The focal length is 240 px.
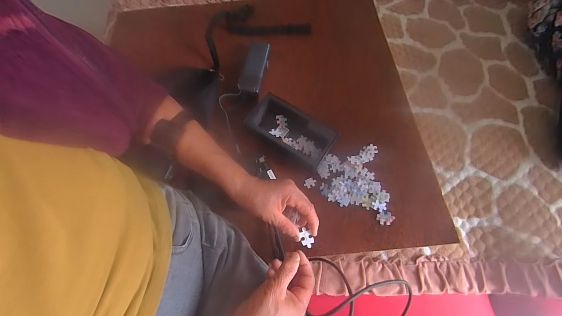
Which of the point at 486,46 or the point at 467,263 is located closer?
the point at 467,263

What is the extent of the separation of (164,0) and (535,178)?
1.017 metres

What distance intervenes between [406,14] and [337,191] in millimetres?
579

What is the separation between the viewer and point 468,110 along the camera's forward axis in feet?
1.793

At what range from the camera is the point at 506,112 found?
532 mm

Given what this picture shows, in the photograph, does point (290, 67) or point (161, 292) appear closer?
point (161, 292)

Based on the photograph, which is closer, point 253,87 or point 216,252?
point 216,252

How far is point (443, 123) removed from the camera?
21.42 inches

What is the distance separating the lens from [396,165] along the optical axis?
1.575 feet

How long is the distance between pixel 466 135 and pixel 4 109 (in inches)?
27.39

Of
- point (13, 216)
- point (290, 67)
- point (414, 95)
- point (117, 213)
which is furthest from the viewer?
point (290, 67)

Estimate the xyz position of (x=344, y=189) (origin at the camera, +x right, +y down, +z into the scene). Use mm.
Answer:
(128, 64, 479)

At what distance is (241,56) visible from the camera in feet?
2.113

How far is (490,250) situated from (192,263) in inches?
20.92

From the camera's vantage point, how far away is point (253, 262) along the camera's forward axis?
0.402 meters

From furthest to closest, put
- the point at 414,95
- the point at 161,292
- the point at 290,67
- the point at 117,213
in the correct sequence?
the point at 290,67
the point at 414,95
the point at 161,292
the point at 117,213

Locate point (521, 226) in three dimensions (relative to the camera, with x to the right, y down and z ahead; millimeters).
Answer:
(453, 129, 446)

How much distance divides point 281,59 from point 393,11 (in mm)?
362

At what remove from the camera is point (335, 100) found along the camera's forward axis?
0.596 metres

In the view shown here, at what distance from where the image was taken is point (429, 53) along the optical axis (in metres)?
0.629

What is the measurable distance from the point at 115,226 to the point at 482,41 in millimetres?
870

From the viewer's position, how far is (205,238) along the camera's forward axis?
0.380m

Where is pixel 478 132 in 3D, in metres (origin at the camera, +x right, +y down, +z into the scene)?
(0.435, -0.056, 0.522)
